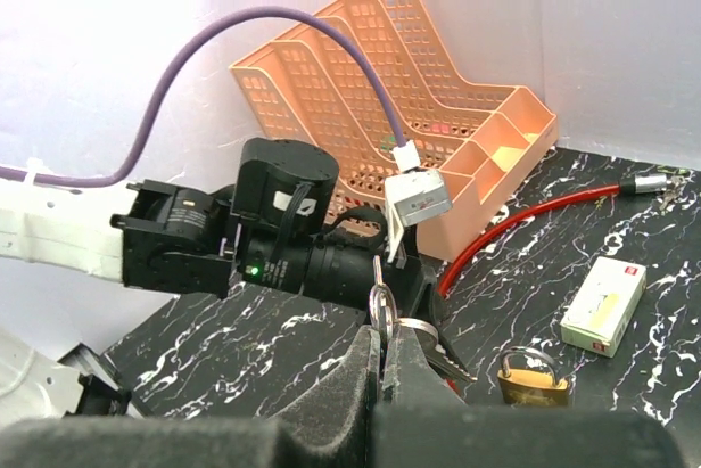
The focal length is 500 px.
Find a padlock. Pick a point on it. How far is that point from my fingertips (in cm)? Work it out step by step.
Where the fingertips would meet: at (386, 337), depth ≈ 14.9 cm
Padlock: at (534, 387), depth ≈ 46.7 cm
Forward = object depth − fingertip depth = 46.7 − 14.9 = 31.8 cm
Right of the fingertips ≈ 12.3 cm
Down from the fingertips ≈ 8.6 cm
Distance = √(forward² + right² + down²) = √(31.8² + 12.3² + 8.6²) = 35.2 cm
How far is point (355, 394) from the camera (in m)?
0.09
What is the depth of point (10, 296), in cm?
69.2
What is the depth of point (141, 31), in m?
0.70
